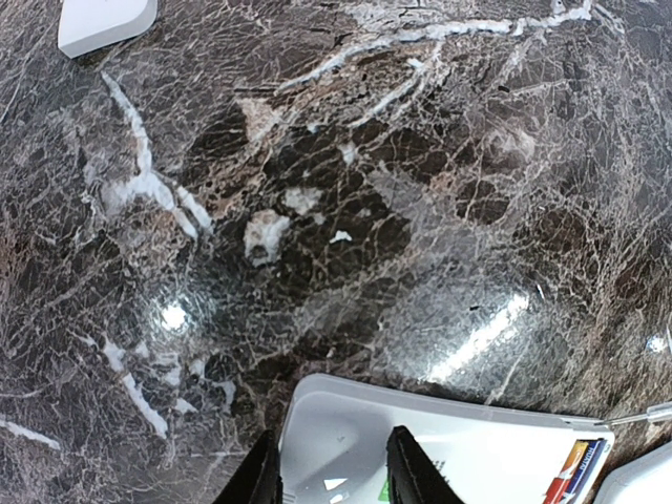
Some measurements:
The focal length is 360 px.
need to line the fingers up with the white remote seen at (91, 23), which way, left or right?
Left.
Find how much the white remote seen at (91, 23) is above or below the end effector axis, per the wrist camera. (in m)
0.12 meters up.
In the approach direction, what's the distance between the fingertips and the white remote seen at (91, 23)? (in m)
0.05 meters.
